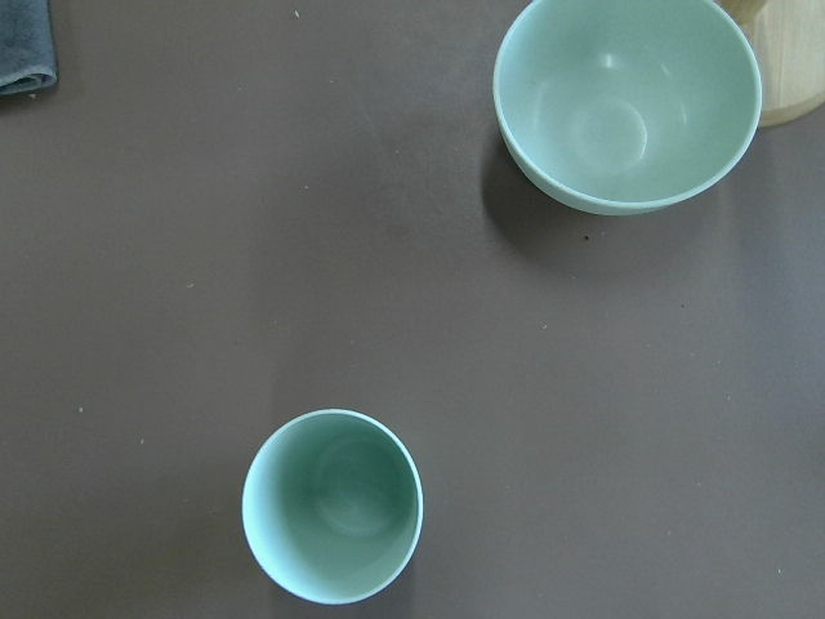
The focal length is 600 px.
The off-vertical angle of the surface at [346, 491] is 88 deg.
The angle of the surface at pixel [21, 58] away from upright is 84 deg.
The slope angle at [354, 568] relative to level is 85 deg.
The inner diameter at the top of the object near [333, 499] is 7.2 cm.
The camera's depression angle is 78 deg.
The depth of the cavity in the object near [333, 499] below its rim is 8.1 cm.
